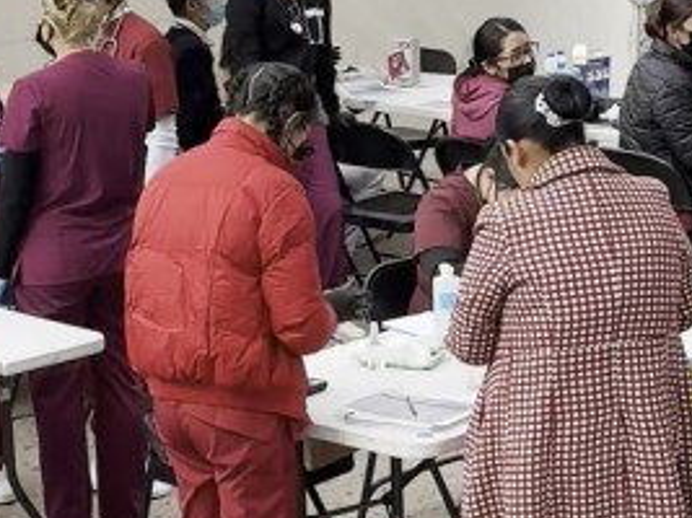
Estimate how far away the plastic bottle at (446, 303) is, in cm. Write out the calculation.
Edge pixels: (450, 263), (439, 340)
Actual size ≈ 19.0 cm
Size in the image = √((450 − 439)² + (340 − 263)²) = 78 px
Focal length ≈ 2210 px
Distance = focal length × actual size ÷ size in the image = 2210 × 19.0 ÷ 78 = 538.3 cm
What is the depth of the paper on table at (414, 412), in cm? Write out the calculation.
Edge pixels: (348, 405), (466, 421)
Actual size ≈ 26.5 cm
Size in the image = √((466 − 348)² + (421 − 405)²) = 119 px
Distance = focal length × actual size ÷ size in the image = 2210 × 26.5 ÷ 119 = 492.1 cm
